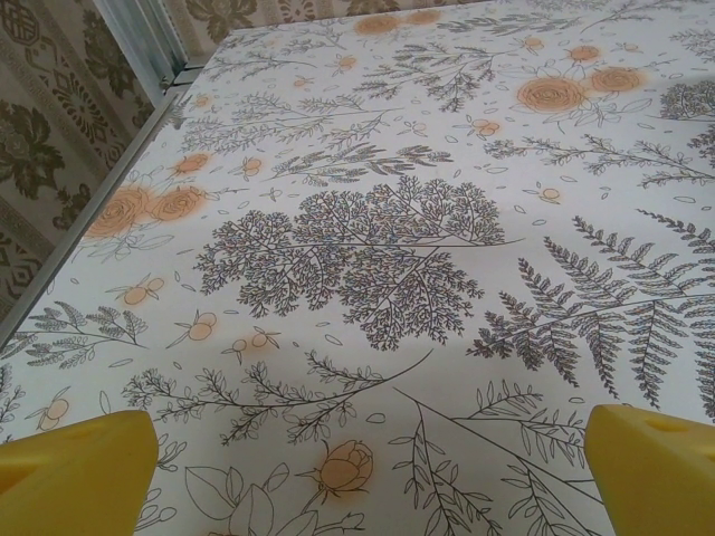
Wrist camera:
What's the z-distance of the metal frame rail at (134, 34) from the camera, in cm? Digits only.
39.8

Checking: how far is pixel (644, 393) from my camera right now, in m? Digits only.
0.152

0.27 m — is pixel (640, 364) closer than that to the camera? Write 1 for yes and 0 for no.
1

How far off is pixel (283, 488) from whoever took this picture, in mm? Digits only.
151

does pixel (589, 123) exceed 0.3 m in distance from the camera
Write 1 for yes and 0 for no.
0

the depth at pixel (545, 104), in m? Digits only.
0.267

